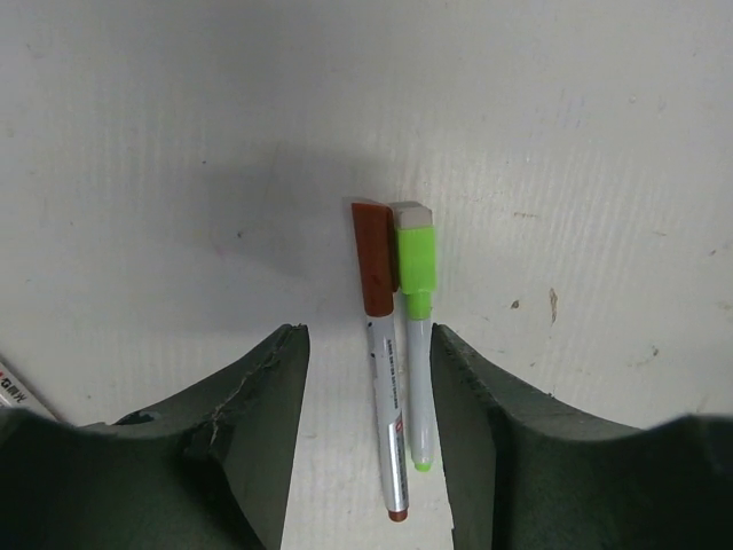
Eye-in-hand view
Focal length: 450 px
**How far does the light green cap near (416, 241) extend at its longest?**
4.2 cm

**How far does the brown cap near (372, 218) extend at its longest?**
4.1 cm

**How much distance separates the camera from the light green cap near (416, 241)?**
15.6 cm

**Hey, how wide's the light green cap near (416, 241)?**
1.3 cm

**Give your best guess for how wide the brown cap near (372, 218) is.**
1.3 cm

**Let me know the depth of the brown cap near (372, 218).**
15.3 cm

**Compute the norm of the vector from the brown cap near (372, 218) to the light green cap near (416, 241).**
1.7 cm

